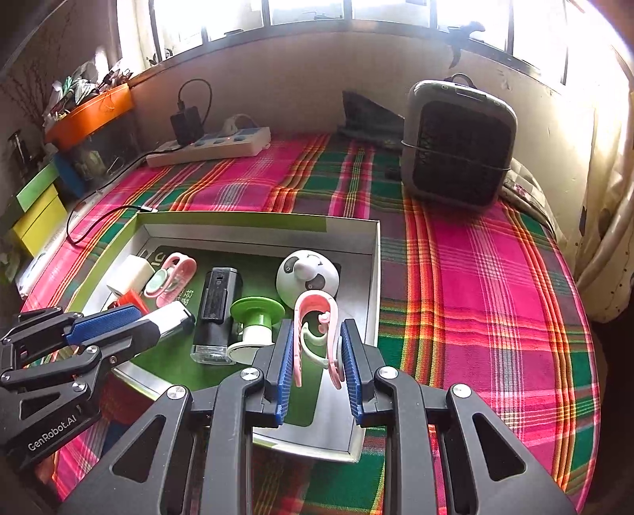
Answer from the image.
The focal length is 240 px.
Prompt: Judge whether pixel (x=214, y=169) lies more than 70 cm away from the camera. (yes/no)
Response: No

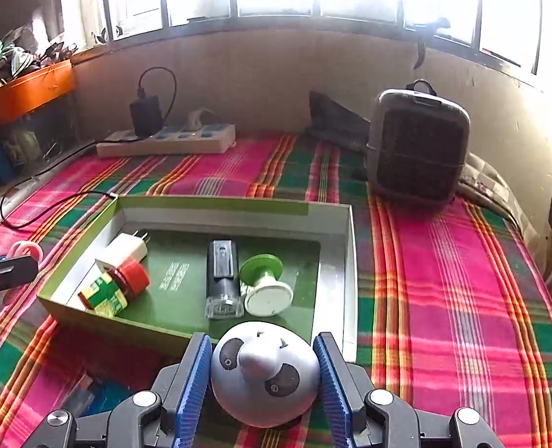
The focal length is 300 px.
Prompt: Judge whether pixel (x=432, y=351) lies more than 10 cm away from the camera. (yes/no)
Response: Yes

